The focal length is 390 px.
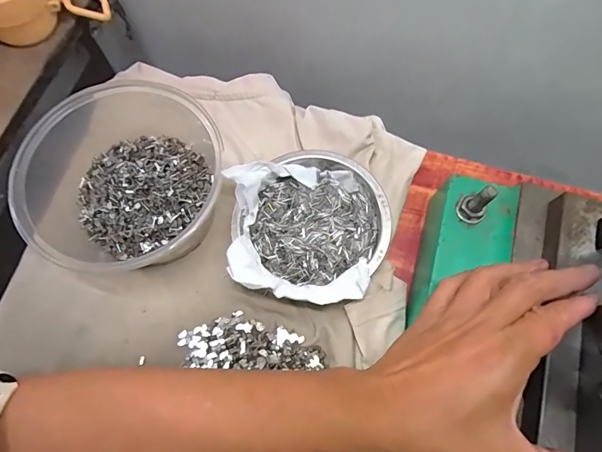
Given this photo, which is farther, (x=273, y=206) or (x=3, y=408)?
(x=273, y=206)

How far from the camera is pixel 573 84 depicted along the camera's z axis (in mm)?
389

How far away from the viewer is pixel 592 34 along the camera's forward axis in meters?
0.359

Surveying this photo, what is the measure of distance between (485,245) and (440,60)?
21.3cm

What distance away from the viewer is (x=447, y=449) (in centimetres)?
18.8

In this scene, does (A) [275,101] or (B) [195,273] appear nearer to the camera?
(B) [195,273]

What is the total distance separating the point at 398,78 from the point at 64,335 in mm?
386

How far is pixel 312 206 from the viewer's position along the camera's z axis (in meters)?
0.330

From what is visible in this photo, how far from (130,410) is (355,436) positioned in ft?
0.384

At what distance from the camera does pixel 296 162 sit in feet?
1.083

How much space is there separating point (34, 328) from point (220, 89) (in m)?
0.253

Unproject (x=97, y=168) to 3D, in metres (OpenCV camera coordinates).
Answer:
(-0.163, -0.046, 0.313)

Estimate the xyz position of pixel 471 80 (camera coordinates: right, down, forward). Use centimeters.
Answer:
(17.6, -15.1, 40.4)

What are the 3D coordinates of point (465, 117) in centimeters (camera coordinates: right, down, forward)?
(18.2, -12.0, 43.2)

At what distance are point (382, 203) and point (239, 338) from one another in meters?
0.151

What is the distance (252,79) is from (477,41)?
0.220 m

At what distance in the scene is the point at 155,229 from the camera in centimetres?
30.1

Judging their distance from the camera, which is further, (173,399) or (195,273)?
(195,273)

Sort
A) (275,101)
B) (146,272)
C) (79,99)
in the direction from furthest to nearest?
(275,101) > (146,272) > (79,99)

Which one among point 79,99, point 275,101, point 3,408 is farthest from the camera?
point 275,101

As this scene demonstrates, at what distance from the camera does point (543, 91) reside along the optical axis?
401mm

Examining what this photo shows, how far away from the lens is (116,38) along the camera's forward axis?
16.04 inches

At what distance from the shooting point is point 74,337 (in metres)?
0.296
